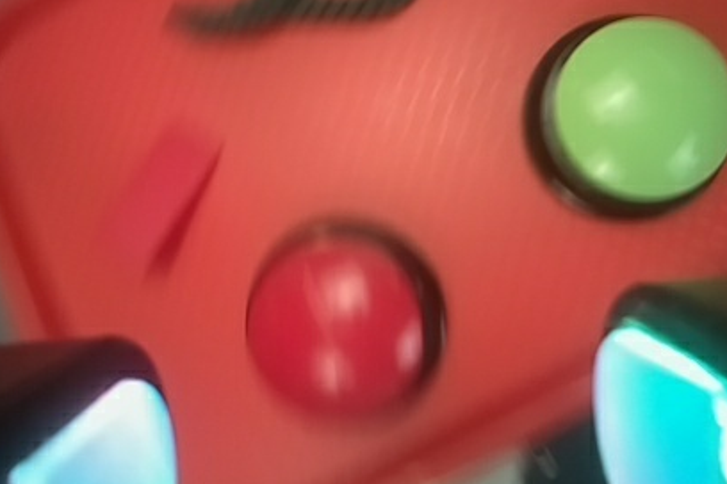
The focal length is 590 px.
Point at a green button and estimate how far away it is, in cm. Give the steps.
Position in the image: (642, 102)
Opposite edges: (642, 16), (642, 201)
Span in the image = 201 - 16 = 185 px
True span ≈ 7.4 cm
Depth = focal length * true span / span in the image = 590 * 7.4 / 185 = 23.6 cm
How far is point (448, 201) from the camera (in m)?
0.266
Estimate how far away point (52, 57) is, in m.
0.296
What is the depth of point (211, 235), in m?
0.276
